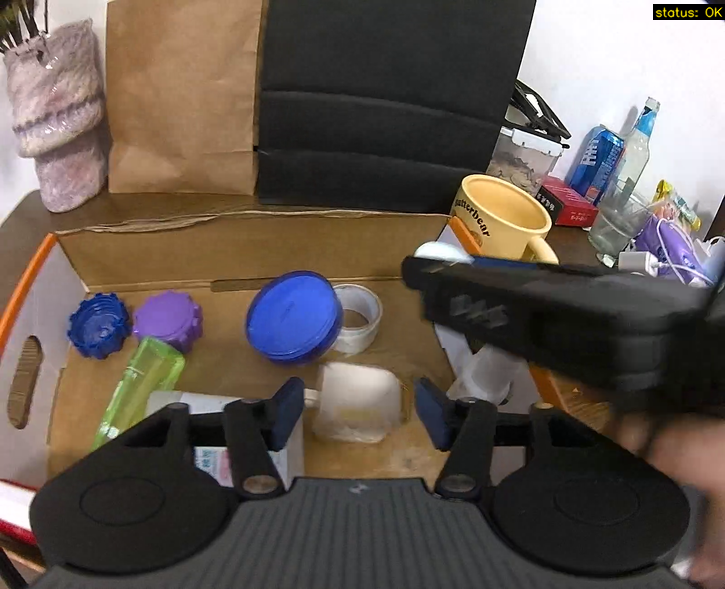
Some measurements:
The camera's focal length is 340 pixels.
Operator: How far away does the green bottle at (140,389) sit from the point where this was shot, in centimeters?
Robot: 16.4
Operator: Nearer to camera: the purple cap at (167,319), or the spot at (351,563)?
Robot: spot at (351,563)
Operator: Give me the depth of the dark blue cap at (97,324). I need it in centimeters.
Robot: 19.1
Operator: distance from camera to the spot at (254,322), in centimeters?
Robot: 22.4
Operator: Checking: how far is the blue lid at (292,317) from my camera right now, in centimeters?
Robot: 21.7
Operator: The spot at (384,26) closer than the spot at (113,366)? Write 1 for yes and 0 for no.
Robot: 0
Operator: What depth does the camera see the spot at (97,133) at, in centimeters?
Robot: 28.7
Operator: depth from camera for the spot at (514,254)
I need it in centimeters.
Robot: 27.5
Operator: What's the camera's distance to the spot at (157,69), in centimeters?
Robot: 25.2
